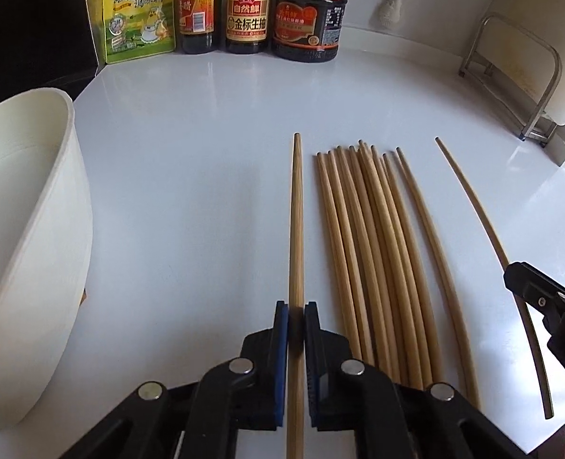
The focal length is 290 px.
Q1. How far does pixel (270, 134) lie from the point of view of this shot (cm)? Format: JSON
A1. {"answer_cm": 25.6}

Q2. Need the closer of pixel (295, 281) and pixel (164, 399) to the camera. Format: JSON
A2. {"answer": "pixel (164, 399)"}

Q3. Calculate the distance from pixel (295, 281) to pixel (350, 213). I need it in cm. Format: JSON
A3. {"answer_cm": 8.8}

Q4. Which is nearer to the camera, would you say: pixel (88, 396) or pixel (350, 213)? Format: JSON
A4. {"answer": "pixel (88, 396)"}

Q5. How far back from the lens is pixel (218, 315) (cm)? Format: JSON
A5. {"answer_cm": 15.7}

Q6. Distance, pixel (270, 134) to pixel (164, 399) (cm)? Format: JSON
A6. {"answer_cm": 23.4}

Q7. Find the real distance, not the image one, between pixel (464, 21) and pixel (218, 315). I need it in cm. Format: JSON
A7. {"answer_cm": 62.2}

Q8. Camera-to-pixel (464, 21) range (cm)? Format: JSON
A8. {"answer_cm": 36.4}

